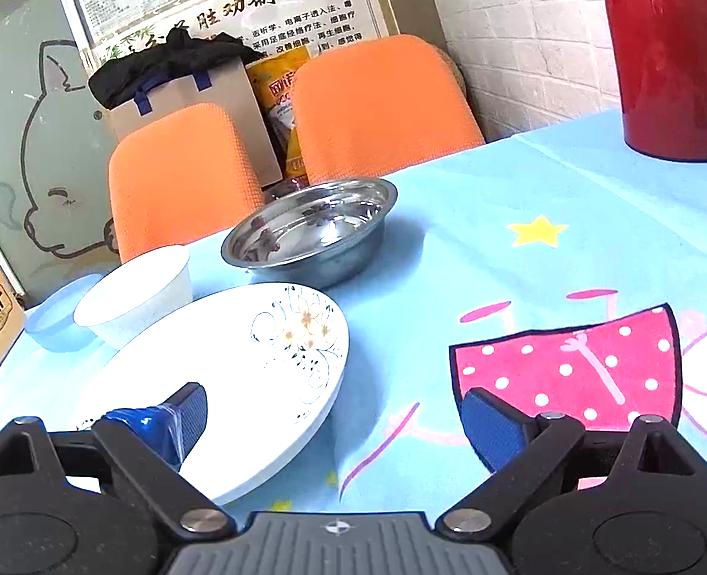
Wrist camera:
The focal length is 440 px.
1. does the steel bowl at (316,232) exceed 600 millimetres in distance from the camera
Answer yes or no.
No.
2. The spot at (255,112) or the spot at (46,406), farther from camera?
The spot at (255,112).
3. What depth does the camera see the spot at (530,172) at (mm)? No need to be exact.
396 millimetres.
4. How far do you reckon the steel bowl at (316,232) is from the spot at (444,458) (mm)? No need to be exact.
235 millimetres.
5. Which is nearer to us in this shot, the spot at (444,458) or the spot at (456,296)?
The spot at (444,458).
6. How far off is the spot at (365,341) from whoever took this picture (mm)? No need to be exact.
266 millimetres.
